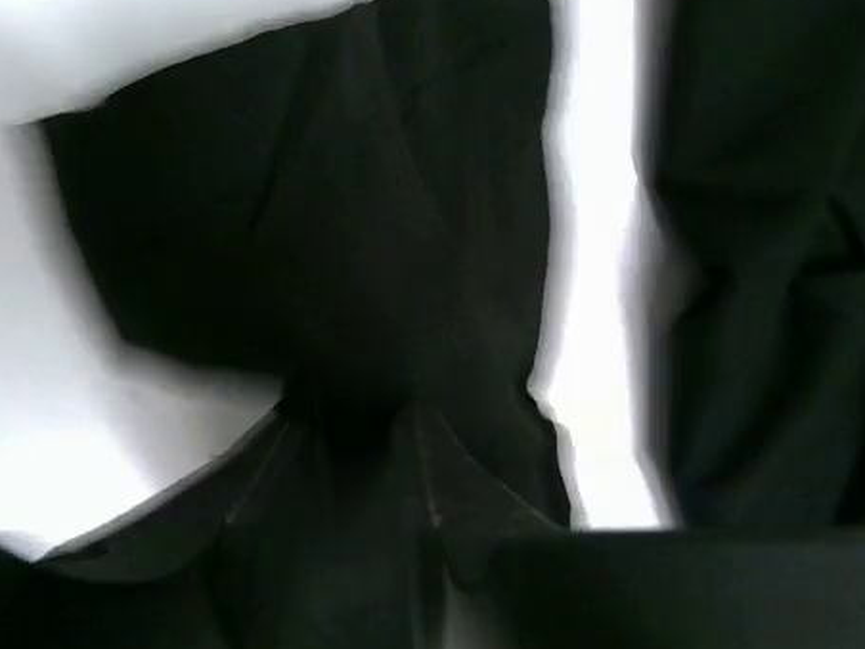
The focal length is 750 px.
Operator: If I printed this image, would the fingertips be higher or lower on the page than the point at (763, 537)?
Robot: Higher
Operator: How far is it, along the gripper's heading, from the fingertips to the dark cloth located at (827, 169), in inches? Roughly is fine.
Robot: Approx. 7 in
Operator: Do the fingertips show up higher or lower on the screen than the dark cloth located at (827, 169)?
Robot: Lower
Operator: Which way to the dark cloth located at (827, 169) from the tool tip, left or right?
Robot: Right
